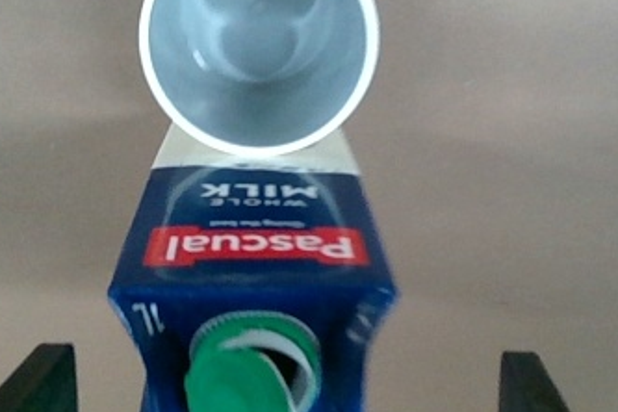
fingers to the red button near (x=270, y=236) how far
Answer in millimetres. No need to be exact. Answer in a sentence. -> I can't answer that: there isn't a red button in the photo.
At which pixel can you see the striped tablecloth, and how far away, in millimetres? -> I don't see a striped tablecloth.
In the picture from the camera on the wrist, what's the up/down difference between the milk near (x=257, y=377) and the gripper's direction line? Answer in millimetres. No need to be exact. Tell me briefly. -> Roughly 7 mm up.
